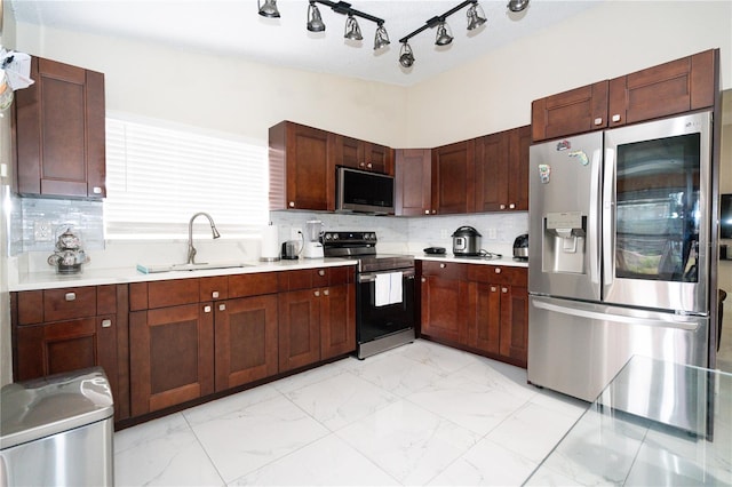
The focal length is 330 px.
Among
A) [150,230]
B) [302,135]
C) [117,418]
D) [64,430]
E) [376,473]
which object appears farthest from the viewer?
[302,135]

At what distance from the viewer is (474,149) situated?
11.1 ft

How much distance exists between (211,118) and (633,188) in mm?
3242

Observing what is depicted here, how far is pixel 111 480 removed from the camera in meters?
1.32

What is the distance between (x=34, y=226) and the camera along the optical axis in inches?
84.2

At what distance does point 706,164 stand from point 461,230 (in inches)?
77.6

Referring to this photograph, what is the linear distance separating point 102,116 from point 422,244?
132 inches

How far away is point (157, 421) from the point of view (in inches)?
82.8

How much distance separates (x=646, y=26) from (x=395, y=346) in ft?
11.3

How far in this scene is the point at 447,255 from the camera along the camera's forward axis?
3732mm

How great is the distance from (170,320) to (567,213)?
2769 mm

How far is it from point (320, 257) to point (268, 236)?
0.55 meters

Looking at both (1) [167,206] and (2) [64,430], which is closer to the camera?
(2) [64,430]

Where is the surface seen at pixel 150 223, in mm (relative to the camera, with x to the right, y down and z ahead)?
(-1696, -157, 2582)

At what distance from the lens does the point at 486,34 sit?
10.4 ft

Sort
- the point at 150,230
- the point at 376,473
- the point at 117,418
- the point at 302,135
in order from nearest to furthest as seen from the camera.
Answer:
the point at 376,473 < the point at 117,418 < the point at 150,230 < the point at 302,135

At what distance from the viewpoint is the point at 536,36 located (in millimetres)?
3195

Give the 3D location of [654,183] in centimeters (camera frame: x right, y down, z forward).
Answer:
(177, -37, 201)

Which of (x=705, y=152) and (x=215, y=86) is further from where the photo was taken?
(x=215, y=86)

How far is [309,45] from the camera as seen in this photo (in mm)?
3012

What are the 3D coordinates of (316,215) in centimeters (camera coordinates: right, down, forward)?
(-54, -30, 356)

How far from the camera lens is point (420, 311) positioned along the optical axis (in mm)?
3617

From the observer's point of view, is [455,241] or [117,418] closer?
[117,418]
